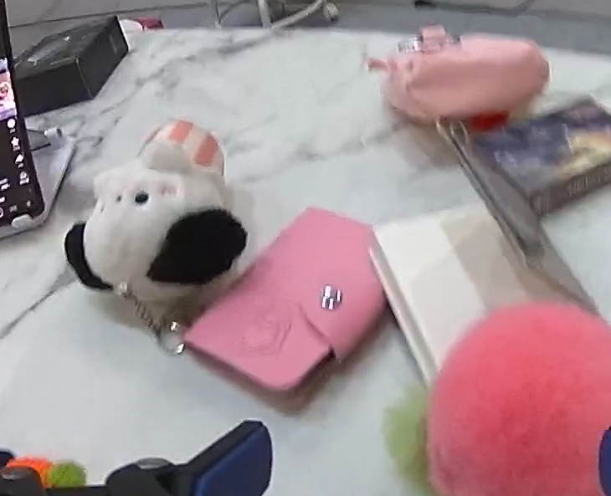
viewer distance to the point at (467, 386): 0.193 m
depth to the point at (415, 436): 0.223 m
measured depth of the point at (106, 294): 0.367 m
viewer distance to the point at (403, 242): 0.287 m
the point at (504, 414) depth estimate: 0.178 m
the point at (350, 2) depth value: 1.600 m
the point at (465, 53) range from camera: 0.339 m
